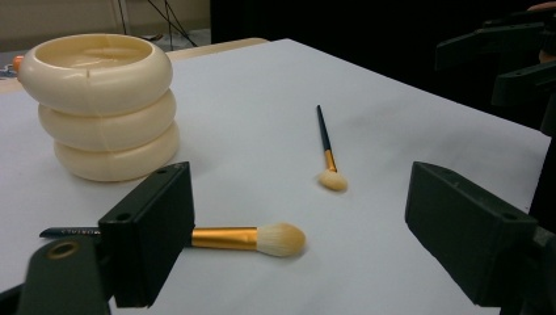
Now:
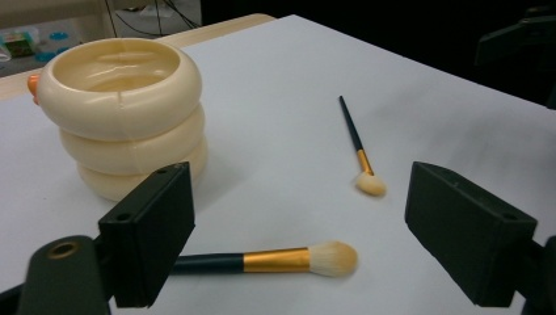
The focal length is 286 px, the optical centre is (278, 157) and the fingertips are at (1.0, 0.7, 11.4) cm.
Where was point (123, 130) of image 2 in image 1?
[91, 104]
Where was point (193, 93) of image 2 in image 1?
[162, 80]
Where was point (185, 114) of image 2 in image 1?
[153, 98]
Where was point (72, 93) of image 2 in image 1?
[49, 70]
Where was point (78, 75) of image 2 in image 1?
[63, 63]
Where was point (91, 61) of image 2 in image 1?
[77, 53]
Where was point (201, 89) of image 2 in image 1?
[171, 78]
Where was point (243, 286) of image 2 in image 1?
[189, 260]
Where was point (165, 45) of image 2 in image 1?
[144, 41]
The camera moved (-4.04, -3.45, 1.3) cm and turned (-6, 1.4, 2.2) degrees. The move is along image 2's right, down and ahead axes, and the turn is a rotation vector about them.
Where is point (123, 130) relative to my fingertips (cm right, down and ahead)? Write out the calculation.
In image 1: (91, 104)
Lens distortion: small
With the camera's turn undone = (91, 104) rotated by (6, -1.4, -2.2) degrees = (74, 79)
Disparity in y = 79 − 130 = -51 px
Pixels from centre = 79 − 157 = -78 px
Depth = (focal length × move down − pixels from centre × move ahead) / disparity = (286 × (-3.45) − (-78) × 1.3) / (-51) = (-986.7 − (-101.4)) / (-51) = -885.3 / (-51) = 17.4 cm
Right of the camera = (x − centre x) × depth / focal length = (123 − 278) × 17.4 / 286 = -9.4 cm
Down from the camera = (y − centre y) × depth / focal length = (130 − 157) × 17.4 / 286 = -1.6 cm
Offset = (right, down, depth) − fingertips = (-9.4, -1.6, 17.4) − (1.0, 0.7, 11.4) = (-10.4, -2.3, 6.0) cm
Would closing now pinch that exact spot? no
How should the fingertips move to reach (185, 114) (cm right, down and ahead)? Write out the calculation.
In image 1: (153, 98)
Lens distortion: small
With the camera's turn undone = (153, 98) rotated by (6, -1.4, -2.2) degrees = (138, 70)
Disparity in x = 138 − 185 = -47 px
Pixels from centre = 138 − 278 = -140 px
Depth = (focal length × move right − pixels from centre × move ahead) / disparity = (286 × (-4.04) − (-140) × 1.3) / (-47) = (-1155.44 − (-182)) / (-47) = -973.44 / (-47) = 20.7 cm
Right of the camera = (x − centre x) × depth / focal length = (185 − 278) × 20.7 / 286 = -6.7 cm
Down from the camera = (y − centre y) × depth / focal length = (114 − 157) × 20.7 / 286 = -3.1 cm
Offset = (right, down, depth) − fingertips = (-6.7, -3.1, 20.7) − (1.0, 0.7, 11.4) = (-7.7, -3.8, 9.3) cm
Would closing now pinch that exact spot? no
